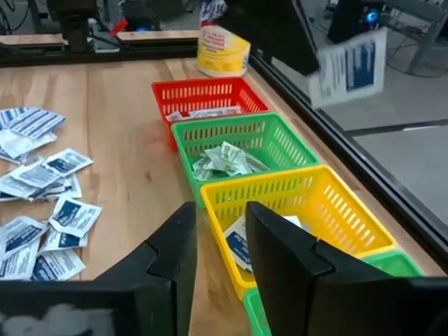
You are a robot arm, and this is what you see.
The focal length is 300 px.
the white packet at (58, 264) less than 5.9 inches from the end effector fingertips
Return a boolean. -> false
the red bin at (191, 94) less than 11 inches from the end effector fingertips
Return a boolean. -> false
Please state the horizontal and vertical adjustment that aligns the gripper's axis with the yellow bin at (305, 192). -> 4.5 inches right, then 3.9 inches down
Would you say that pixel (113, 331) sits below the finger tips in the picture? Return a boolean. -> true
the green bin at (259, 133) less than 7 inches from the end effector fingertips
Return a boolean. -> false
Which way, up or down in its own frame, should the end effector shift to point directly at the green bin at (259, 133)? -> down
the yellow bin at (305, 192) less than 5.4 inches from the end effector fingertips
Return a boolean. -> false
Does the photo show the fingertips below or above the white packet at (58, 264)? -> above
